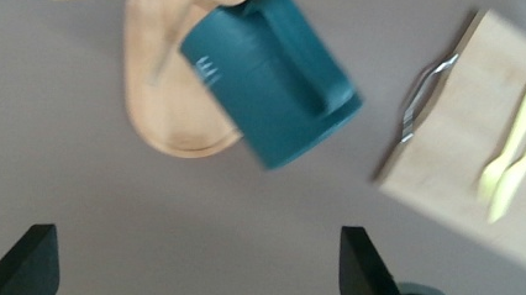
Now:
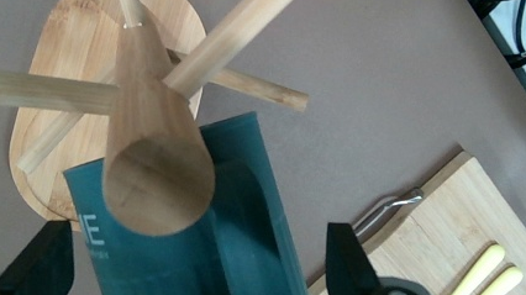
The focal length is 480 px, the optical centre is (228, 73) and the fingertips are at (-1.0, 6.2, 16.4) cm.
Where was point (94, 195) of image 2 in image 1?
[203, 35]
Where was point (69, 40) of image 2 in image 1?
[146, 16]
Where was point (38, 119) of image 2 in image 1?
[142, 71]
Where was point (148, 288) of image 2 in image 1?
[244, 79]
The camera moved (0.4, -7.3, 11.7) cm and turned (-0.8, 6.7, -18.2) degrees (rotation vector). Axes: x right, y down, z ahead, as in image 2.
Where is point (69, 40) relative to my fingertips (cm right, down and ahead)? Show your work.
Same point in image 1: (146, 16)
Lens distortion: small
Corrected for the turn = (146, 16) rotated by (0.8, -6.7, 18.2) degrees = (111, -25)
Shift in y = -25 - 40 = -65 px
Pixels from centre = -25 - 73 = -98 px
Depth = (focal length * move down - pixels from centre * move ahead) / shift = (480 * (-7.3) - (-98) * 11.7) / (-65) = (-3504 - (-1146.6)) / (-65) = -2357.4 / (-65) = 36.3 cm
Right of the camera = (x - centre x) * depth / focal length = (69 - 228) * 36.3 / 480 = -12.0 cm
Down from the camera = (y - centre y) * depth / focal length = (40 - 73) * 36.3 / 480 = -2.5 cm
From the fingertips = (right, down, depth) - fingertips = (-12.0, -2.5, 36.3) - (-1.0, 6.2, 16.4) = (-11.0, -8.7, 19.9) cm
Would the fingertips close on that exact spot? no
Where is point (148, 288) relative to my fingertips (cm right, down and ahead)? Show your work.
Same point in image 1: (244, 79)
Lens distortion: small
Corrected for the turn = (244, 79) rotated by (0.8, -6.7, 18.2) degrees = (187, 68)
Shift in y = 68 - 288 = -220 px
Pixels from centre = 68 - 73 = -5 px
Depth = (focal length * move down - pixels from centre * move ahead) / shift = (480 * (-7.3) - (-5) * 11.7) / (-220) = (-3504 - (-58.5)) / (-220) = -3445.5 / (-220) = 15.7 cm
Right of the camera = (x - centre x) * depth / focal length = (148 - 228) * 15.7 / 480 = -2.6 cm
Down from the camera = (y - centre y) * depth / focal length = (288 - 73) * 15.7 / 480 = 7.0 cm
From the fingertips = (right, down, depth) - fingertips = (-2.6, 7.0, 15.7) - (-1.0, 6.2, 16.4) = (-1.6, 0.8, -0.7) cm
Would the fingertips close on that exact spot? yes
